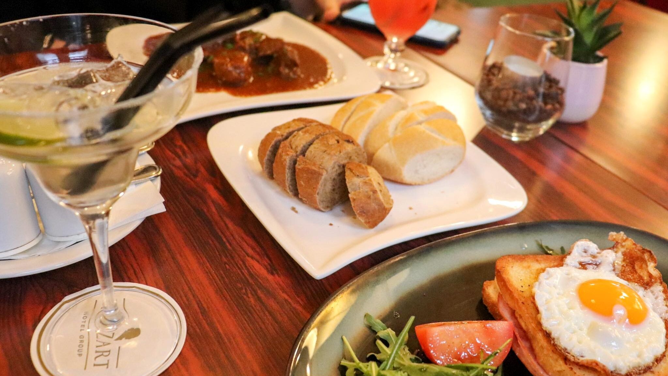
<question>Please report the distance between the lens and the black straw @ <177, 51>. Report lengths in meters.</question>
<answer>0.329</answer>
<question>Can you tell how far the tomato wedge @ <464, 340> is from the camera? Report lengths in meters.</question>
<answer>0.441</answer>
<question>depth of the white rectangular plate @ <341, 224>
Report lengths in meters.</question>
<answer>0.532</answer>
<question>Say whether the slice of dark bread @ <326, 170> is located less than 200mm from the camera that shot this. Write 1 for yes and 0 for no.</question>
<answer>0</answer>
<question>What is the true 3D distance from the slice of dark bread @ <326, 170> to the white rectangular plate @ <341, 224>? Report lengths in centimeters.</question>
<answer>4.3</answer>
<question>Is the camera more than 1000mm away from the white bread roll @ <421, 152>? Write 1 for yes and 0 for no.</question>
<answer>0</answer>
